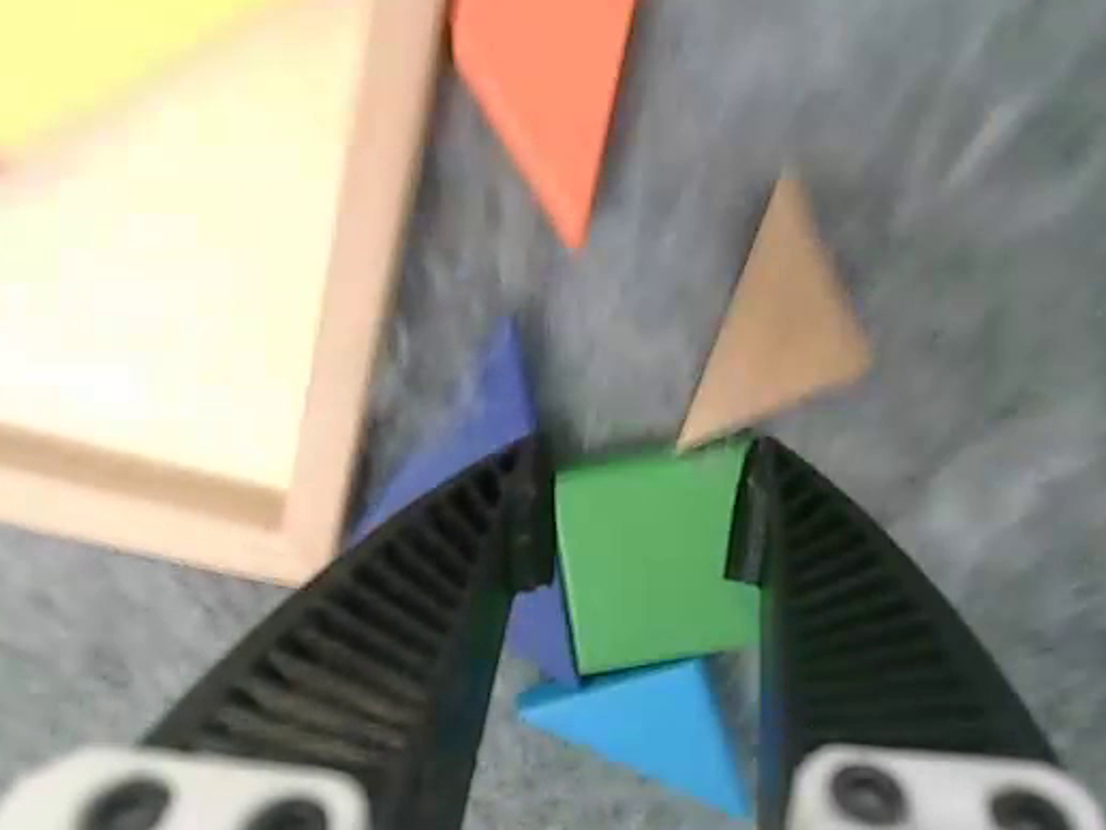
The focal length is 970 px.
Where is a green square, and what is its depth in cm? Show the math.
Position in the image: (651, 557)
Opposite edges: (648, 453), (681, 660)
Size in the image = sqrt((681 - 648)^2 + (660 - 453)^2) = 210 px
True size: about 3.7 cm
Depth = focal length * true size / size in the image = 970 * 3.7 / 210 = 17.1 cm
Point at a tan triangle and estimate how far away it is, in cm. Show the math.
Position in the image: (784, 328)
Opposite edges: (728, 307), (870, 362)
Size in the image = sqrt((870 - 728)^2 + (362 - 307)^2) = 152 px
True size: about 2.4 cm
Depth = focal length * true size / size in the image = 970 * 2.4 / 152 = 15.3 cm
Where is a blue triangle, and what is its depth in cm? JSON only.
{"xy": [651, 730], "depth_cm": 16.8}
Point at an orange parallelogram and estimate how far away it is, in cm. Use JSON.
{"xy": [548, 7], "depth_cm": 14.2}
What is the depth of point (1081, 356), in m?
0.163
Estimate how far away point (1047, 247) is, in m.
0.159
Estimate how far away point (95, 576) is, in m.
0.173
